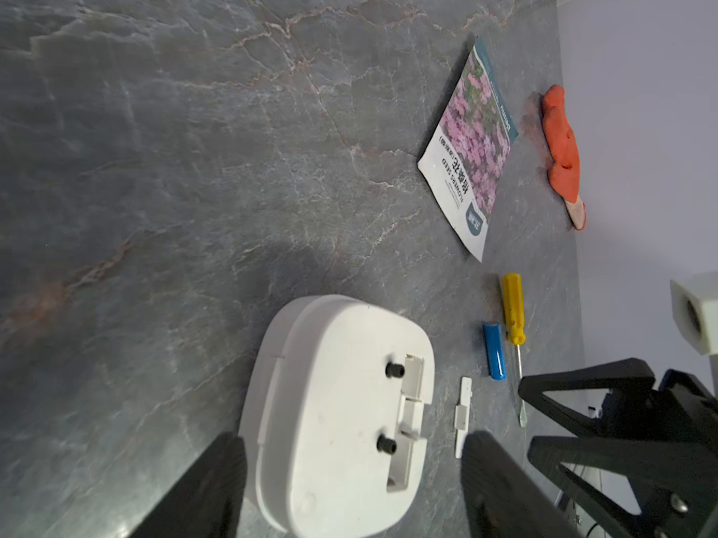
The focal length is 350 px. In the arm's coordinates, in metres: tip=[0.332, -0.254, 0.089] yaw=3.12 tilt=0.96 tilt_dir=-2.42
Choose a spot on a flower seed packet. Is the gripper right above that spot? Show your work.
Flower seed packet: at (459, 164)
Spot straight below the gripper: (224, 399)
Gap right in the image ~ 0.188 m
Gap up in the image ~ 0.138 m
Image right, in the arm's axes = (cos(yaw), sin(yaw)) = (cos(3.12), sin(3.12)) = (-1.000, 0.022)
Image up, in the arm's axes = (-sin(yaw), cos(yaw)) = (-0.022, -1.000)
Move = gap right * image right + gap up * image up = 0.188 * (-1.000, 0.022) + 0.138 * (-0.022, -1.000) = (-0.191, -0.134) m
Target = tip + move = (0.332, -0.254) + (-0.191, -0.134) = (0.141, -0.388) m
Length of the move = sqrt((-0.191)**2 + (-0.134)**2) = 0.233 m
Lined up (within 0.02 m)? 0.233 >= 0.02, so no
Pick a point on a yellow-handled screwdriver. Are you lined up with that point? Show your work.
Yellow-handled screwdriver: at (515, 314)
Spot straight below the gripper: (224, 399)
Gap right in the image ~ 0.292 m
Gap up in the image ~ 0.023 m
Image right, in the arm's axes = (cos(yaw), sin(yaw)) = (cos(3.12), sin(3.12)) = (-1.000, 0.022)
Image up, in the arm's axes = (-sin(yaw), cos(yaw)) = (-0.022, -1.000)
Move = gap right * image right + gap up * image up = 0.292 * (-1.000, 0.022) + 0.023 * (-0.022, -1.000) = (-0.293, -0.017) m
Target = tip + move = (0.332, -0.254) + (-0.293, -0.017) = (0.039, -0.271) m
Length of the move = sqrt((-0.293)**2 + (-0.017)**2) = 0.293 m
Lined up (within 0.02 m)? 0.293 >= 0.02, so no
